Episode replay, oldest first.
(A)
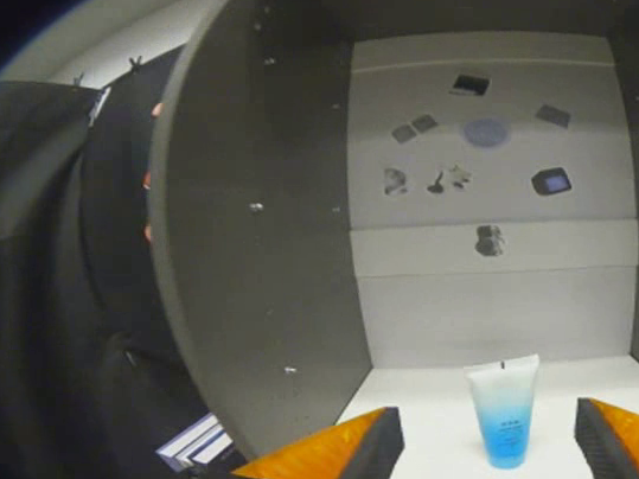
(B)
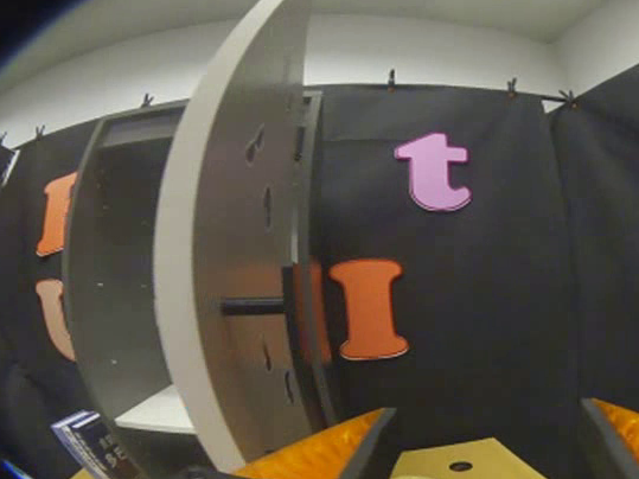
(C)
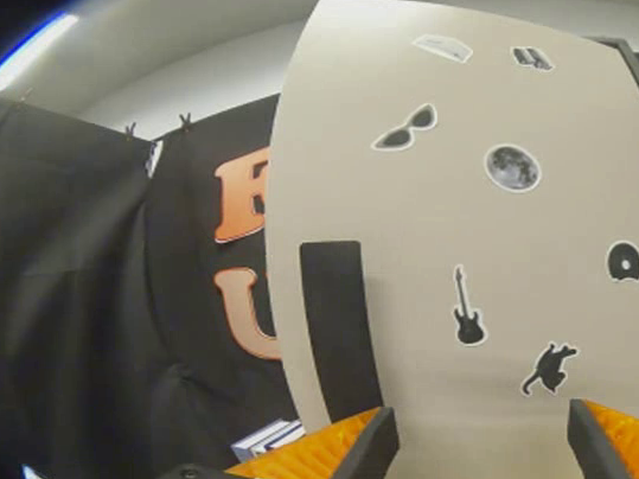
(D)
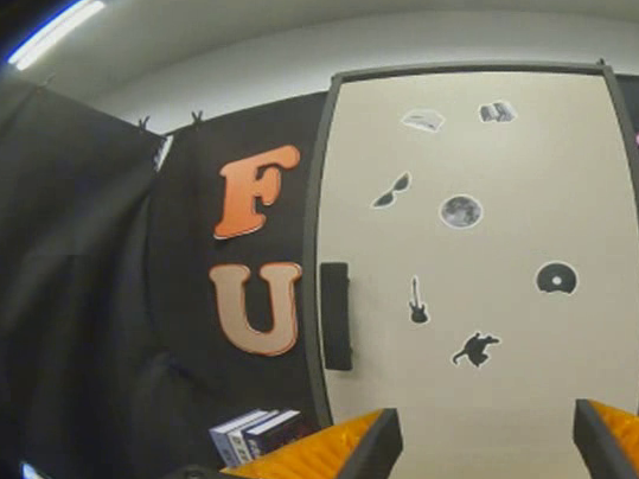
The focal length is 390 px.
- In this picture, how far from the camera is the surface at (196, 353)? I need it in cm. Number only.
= 107.9
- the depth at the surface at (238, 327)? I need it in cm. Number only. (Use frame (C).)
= 90.0
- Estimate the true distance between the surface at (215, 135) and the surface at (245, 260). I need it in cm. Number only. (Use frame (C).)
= 41.9
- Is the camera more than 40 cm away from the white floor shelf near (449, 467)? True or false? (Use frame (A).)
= False.
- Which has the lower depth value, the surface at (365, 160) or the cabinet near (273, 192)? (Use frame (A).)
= cabinet near (273, 192)
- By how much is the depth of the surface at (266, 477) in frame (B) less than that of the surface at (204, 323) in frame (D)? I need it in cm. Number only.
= 98.1
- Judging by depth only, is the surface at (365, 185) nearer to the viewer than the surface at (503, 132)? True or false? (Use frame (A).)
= False.
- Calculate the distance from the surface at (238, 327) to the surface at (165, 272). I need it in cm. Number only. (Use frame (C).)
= 28.9
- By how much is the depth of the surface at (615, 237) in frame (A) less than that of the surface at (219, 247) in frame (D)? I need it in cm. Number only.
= 71.7
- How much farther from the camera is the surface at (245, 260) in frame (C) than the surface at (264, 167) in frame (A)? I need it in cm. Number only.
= 57.8
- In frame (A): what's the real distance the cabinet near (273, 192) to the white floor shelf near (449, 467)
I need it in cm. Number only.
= 30.3
